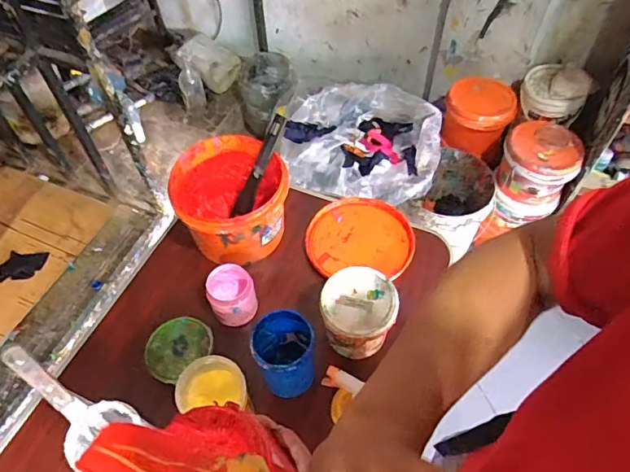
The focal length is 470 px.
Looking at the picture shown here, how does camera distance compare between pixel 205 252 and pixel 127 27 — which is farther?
pixel 127 27

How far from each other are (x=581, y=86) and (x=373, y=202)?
2.617 ft

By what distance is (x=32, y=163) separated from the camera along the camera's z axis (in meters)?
1.89

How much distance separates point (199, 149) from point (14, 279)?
1.07 m

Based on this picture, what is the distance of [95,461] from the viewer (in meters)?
0.29

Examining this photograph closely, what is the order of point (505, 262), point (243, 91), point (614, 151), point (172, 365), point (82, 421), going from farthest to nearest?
point (243, 91) → point (614, 151) → point (172, 365) → point (82, 421) → point (505, 262)

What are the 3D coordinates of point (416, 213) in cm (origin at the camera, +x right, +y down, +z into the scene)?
(31.3, -6.9, 145.2)

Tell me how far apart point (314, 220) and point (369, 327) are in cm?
34.7

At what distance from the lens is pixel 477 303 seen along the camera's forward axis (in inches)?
14.87

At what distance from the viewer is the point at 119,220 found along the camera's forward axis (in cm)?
177.7

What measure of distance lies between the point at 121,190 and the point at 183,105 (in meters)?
0.48

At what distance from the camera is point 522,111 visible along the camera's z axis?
1486 millimetres

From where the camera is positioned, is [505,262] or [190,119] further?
[190,119]

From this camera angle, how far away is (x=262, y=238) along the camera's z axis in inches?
36.34

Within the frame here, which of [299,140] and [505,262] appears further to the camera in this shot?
[299,140]

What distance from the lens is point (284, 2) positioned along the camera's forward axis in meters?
1.84

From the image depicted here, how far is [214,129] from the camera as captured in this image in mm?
2010

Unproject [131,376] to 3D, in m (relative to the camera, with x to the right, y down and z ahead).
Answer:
(-0.342, 0.261, 0.876)

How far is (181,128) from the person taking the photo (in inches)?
77.53

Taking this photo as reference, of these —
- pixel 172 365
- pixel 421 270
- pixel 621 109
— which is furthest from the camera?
pixel 621 109

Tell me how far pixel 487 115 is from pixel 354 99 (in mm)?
437

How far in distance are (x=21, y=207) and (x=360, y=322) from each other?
1596mm

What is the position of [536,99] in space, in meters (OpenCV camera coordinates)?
(0.669, -0.411, 1.420)
